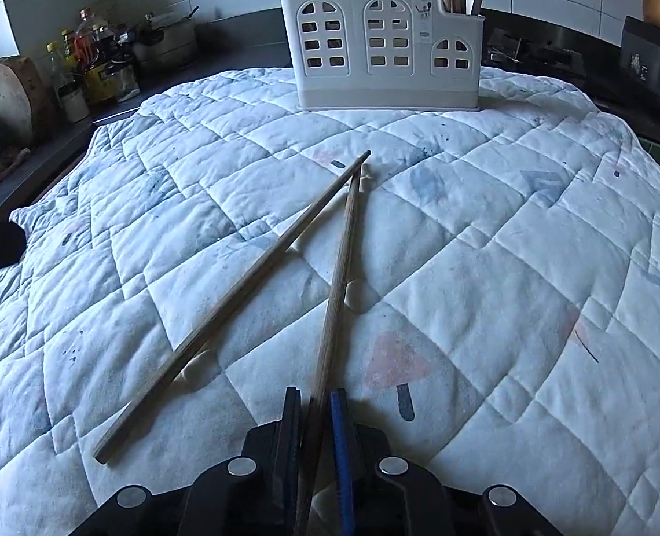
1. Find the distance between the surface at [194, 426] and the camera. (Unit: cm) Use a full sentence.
The camera sees the surface at [194, 426] at a depth of 11.9 centimeters.
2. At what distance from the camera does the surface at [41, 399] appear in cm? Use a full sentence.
Along the camera's viewing axis, the surface at [41, 399] is 12.9 centimeters out.
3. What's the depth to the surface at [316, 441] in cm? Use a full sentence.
From where the picture was taken, the surface at [316, 441] is about 11.0 centimeters away.
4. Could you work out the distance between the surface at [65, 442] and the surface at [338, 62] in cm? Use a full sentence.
From the surface at [65, 442] to the surface at [338, 62] it is 36.4 centimeters.
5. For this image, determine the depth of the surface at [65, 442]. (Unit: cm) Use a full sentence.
Judging by eye, the surface at [65, 442] is 11.3 centimeters from the camera.
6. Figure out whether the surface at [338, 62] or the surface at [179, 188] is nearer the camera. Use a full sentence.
Between the surface at [179, 188] and the surface at [338, 62], the one that comes first in depth is the surface at [179, 188].
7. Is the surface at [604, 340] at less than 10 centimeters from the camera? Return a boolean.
false
